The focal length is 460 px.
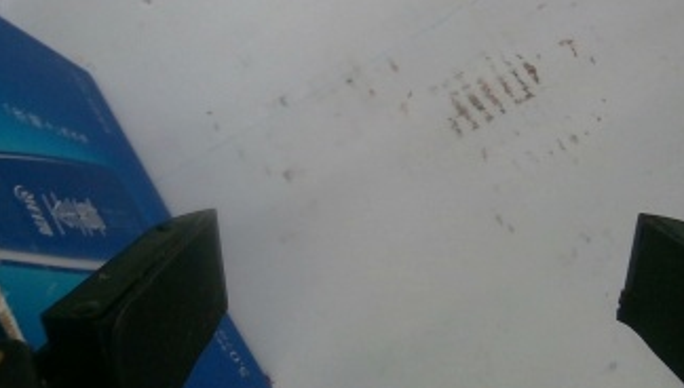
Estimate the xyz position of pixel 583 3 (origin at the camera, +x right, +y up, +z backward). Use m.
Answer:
(0.169, 0.134, -0.309)

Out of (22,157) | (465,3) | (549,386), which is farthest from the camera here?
(465,3)

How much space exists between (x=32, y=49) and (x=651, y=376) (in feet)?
1.40

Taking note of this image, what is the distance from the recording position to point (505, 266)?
29.7 centimetres

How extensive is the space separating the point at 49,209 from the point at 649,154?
1.137ft

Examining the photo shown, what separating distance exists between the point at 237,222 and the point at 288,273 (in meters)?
0.05

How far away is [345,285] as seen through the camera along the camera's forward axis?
301 millimetres

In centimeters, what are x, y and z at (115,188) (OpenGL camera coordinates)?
(-12.2, 0.3, -25.6)

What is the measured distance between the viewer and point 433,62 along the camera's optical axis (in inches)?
12.24

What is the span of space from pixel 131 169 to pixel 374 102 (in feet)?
0.53

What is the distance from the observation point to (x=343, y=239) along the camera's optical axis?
304 millimetres

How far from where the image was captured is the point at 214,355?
0.25 meters

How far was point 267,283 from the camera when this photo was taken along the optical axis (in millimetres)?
304

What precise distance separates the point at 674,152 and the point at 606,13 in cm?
10.8

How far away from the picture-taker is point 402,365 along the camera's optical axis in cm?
29.5

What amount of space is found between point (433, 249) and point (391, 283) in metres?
0.04

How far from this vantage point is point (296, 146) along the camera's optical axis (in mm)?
311

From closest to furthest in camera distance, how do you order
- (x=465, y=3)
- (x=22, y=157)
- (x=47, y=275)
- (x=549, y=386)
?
(x=47, y=275) < (x=22, y=157) < (x=549, y=386) < (x=465, y=3)

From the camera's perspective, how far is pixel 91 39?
1.068ft

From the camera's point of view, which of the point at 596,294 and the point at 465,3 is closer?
the point at 596,294

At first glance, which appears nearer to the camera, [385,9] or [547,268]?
[547,268]

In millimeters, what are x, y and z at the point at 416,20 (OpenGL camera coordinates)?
(52, 120, -314)
